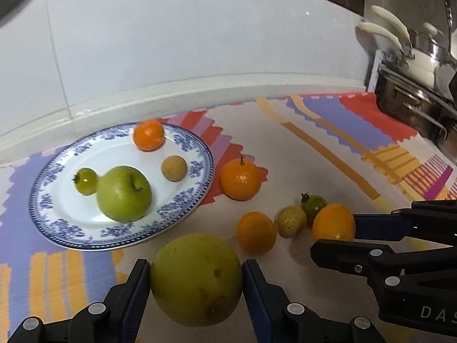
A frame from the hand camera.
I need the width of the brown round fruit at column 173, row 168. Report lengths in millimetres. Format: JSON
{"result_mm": 27}
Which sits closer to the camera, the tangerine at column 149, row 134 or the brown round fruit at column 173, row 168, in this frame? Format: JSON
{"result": "brown round fruit"}
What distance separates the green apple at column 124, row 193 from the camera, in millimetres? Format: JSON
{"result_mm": 180}
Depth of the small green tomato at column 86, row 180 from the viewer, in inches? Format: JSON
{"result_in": 8.8}
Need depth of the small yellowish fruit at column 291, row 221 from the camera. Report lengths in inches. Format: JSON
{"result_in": 7.1}
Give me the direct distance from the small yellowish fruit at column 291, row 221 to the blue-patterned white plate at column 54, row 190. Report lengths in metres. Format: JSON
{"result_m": 0.253}
